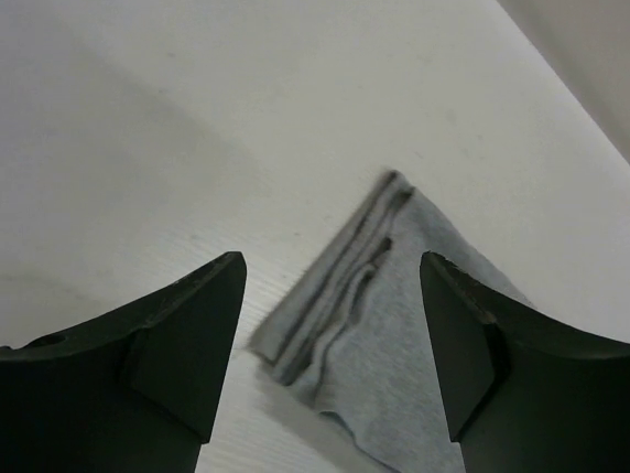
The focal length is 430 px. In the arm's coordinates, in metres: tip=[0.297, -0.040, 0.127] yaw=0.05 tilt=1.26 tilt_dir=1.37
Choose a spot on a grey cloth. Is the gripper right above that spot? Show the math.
Grey cloth: pixel (346, 341)
Spot straight below the gripper: (207, 293)
Gap right in the image ≈ 0.095 m
Gap up in the image ≈ -0.026 m
Image right, in the arm's axes = (cos(yaw), sin(yaw)) = (cos(0.05), sin(0.05)) = (0.999, 0.050)
Image up, in the arm's axes = (-sin(yaw), cos(yaw)) = (-0.050, 0.999)
Move = gap right · image right + gap up · image up = 0.095 · (0.999, 0.050) + (-0.026) · (-0.050, 0.999) = (0.096, -0.021) m
Goal = tip + move = (0.297, -0.040) + (0.096, -0.021) = (0.393, -0.061) m
Length of the move = √(0.096² + (-0.021)²) = 0.098 m
Lined up (within 0.02 m)? 0.098 ≥ 0.02, so no
